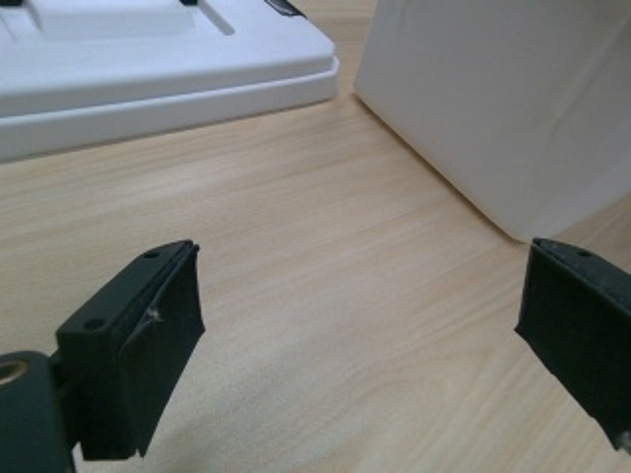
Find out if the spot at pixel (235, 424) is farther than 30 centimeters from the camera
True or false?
false

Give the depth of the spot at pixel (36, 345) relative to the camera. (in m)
0.155 meters

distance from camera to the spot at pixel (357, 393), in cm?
17.2 centimeters

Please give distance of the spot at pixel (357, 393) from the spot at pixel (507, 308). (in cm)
10.0 centimeters

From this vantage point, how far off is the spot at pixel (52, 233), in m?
0.187 meters

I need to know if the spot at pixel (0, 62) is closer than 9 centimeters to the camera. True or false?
false

